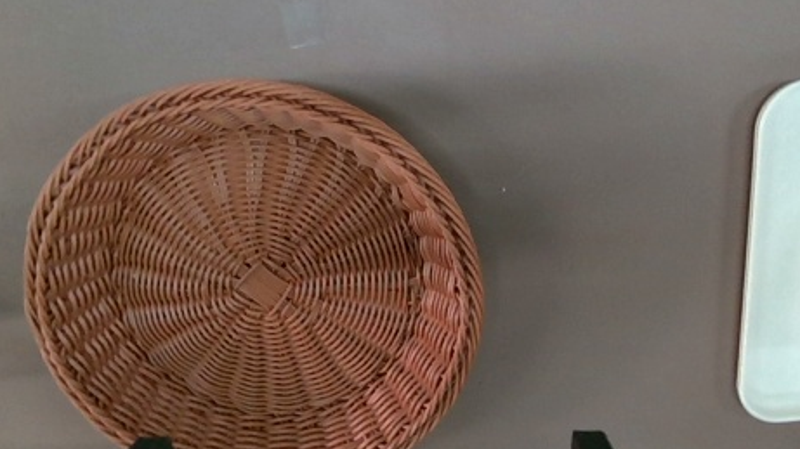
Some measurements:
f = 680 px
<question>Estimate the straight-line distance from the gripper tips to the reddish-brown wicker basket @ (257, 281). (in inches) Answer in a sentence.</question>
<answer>The distance from the fingertips to the reddish-brown wicker basket @ (257, 281) is 13.0 in.</answer>
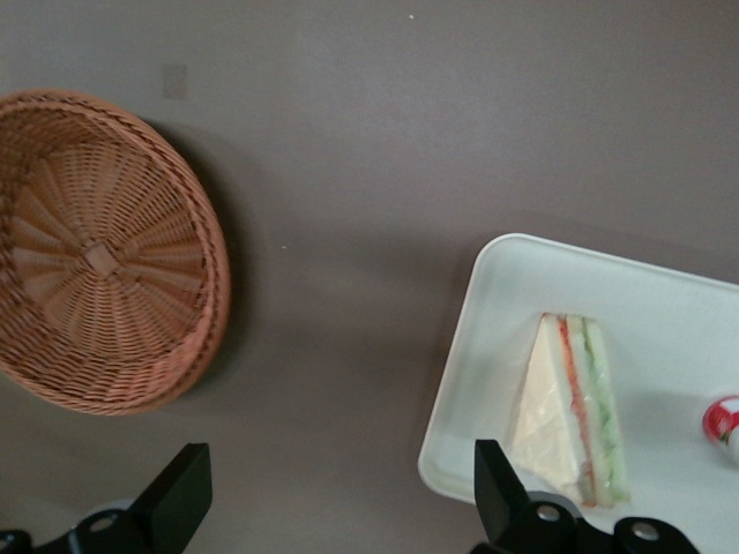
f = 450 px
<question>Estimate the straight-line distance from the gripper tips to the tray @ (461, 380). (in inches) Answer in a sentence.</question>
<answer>The distance from the fingertips to the tray @ (461, 380) is 10.8 in.</answer>
